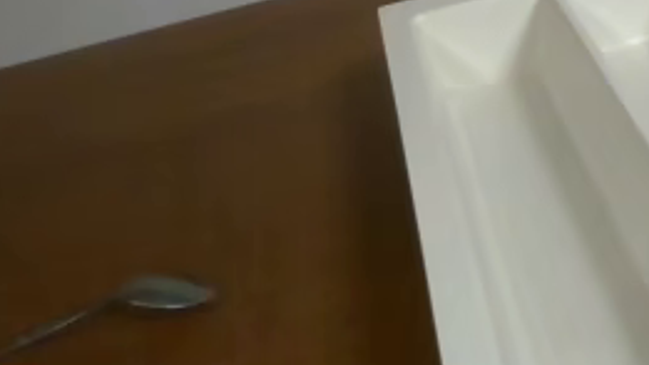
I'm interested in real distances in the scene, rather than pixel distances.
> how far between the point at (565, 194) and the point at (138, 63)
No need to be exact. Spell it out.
Thirty-four centimetres
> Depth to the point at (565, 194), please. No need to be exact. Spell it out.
Thirty-six centimetres
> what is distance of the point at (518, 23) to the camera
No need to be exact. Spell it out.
Forty-two centimetres
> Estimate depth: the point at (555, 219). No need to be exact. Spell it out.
Thirty-five centimetres
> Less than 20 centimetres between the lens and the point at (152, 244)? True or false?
False
